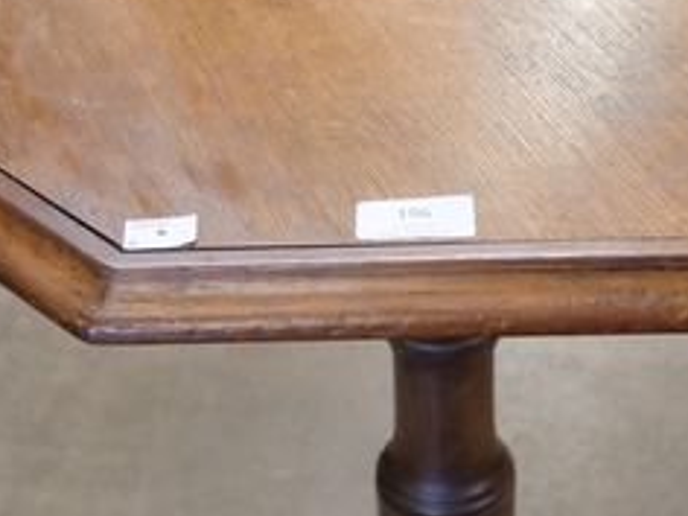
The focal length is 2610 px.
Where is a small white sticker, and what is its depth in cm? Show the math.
Pixel: (418, 220)
Endpoints: (357, 220), (476, 217)
Apparent size = √((476 - 357)² + (220 - 217)²) = 119 px
Real size ≈ 5.2 cm
Depth = focal length · real size / apparent size = 2610 · 5.2 / 119 = 114.1 cm
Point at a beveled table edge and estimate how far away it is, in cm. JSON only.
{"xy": [444, 266], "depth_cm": 110.8}
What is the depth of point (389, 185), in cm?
115.1
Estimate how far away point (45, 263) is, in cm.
112.6
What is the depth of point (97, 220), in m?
1.14
